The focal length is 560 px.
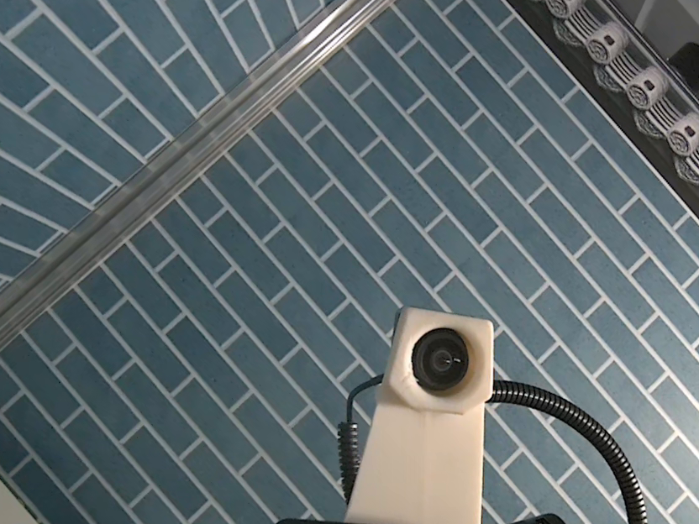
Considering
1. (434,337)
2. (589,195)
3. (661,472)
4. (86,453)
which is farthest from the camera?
(86,453)

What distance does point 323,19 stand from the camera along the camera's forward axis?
770mm

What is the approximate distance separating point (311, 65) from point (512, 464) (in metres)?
0.516

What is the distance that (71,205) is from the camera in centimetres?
74.5

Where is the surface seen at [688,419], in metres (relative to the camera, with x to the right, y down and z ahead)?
(0.408, 0.174, 0.593)

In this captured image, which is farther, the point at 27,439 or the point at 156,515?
the point at 27,439

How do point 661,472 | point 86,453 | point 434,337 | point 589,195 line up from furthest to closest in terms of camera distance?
point 86,453
point 589,195
point 661,472
point 434,337

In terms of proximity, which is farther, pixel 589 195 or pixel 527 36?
pixel 527 36

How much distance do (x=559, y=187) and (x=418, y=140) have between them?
0.183m

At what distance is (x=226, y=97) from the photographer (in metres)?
0.770

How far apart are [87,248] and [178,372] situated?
6.52 inches

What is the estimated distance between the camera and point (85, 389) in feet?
2.449

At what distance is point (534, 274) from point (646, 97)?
0.852 feet

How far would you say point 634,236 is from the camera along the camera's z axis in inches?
25.82

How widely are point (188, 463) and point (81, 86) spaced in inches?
14.85

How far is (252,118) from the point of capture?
0.773 meters

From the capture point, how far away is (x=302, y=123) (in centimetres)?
76.7

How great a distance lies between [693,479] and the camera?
576 mm

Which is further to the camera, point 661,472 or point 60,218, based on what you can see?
point 60,218

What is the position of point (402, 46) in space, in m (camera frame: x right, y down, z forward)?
(0.076, -0.243, 0.765)

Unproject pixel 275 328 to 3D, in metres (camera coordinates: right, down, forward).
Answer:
(-0.082, 0.080, 0.721)

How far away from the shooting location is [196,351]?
0.733 metres

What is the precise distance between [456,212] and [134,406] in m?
0.436
